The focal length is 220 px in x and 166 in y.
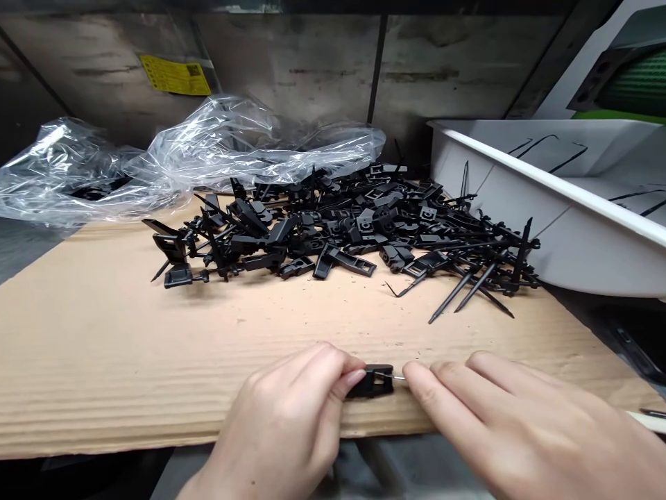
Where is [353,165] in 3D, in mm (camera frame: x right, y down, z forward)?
(29, -159, 313)

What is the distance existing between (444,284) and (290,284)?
0.518 ft

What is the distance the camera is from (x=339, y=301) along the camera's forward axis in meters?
0.211

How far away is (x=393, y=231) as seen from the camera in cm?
26.0

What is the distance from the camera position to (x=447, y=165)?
378mm

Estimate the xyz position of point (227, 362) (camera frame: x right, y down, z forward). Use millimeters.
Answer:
(-80, 112, 165)

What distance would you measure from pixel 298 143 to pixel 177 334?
43.1cm

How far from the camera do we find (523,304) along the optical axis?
0.215 metres

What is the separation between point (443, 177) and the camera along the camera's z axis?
1.289 ft

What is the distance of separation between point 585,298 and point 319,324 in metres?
0.263

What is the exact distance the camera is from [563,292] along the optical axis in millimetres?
226

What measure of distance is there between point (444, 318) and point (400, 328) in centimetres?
4.2

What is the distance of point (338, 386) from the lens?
13.0 centimetres

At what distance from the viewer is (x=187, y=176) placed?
0.801 feet

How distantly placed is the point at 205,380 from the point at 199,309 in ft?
0.248

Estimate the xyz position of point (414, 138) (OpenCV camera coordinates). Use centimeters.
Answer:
(18.6, -33.7, 50.7)

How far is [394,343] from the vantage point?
18.0cm

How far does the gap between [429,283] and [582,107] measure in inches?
17.31
